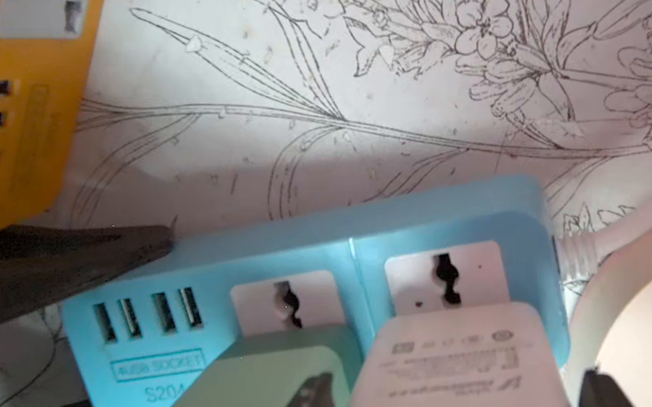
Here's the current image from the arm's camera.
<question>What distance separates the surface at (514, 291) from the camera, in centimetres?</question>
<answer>13.5 centimetres</answer>
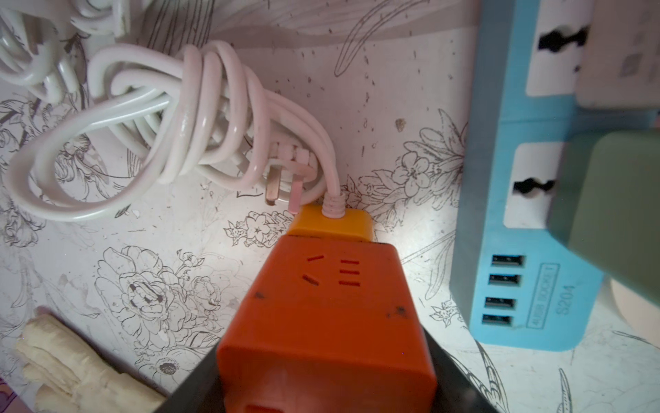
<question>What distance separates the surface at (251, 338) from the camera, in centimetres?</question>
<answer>6.6 centimetres</answer>
